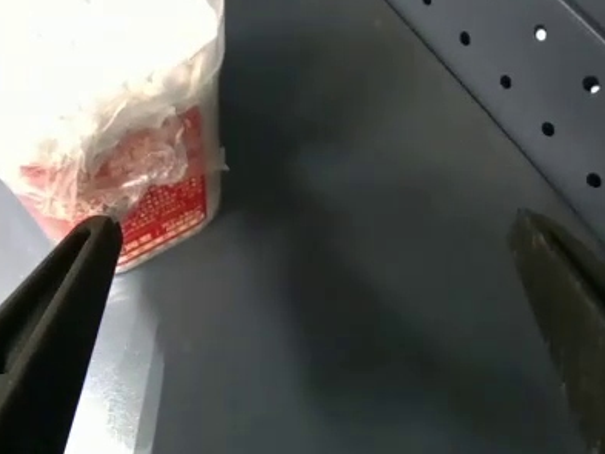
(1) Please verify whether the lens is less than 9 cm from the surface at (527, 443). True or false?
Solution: false
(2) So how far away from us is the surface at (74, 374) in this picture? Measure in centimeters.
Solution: It's about 9.0 cm away.
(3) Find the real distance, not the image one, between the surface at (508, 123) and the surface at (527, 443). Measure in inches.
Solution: About 4.7 in apart.
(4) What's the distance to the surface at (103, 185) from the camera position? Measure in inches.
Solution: Looks like 4.4 in.
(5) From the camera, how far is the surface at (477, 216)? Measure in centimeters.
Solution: 18.2 cm from the camera.
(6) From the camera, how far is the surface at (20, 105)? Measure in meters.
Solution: 0.097 m or so.
